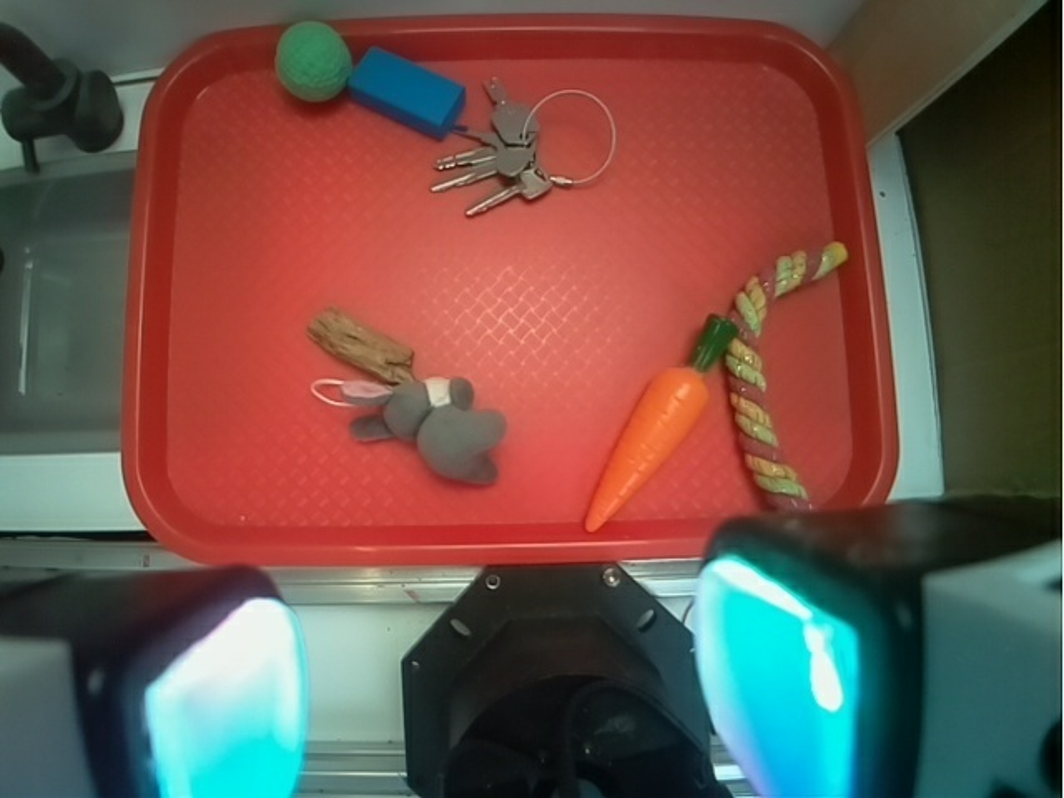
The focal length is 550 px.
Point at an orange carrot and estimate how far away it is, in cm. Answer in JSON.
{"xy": [652, 438], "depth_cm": 27.8}
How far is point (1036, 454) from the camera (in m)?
0.248
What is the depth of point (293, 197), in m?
0.304
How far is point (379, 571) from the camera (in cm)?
29.2
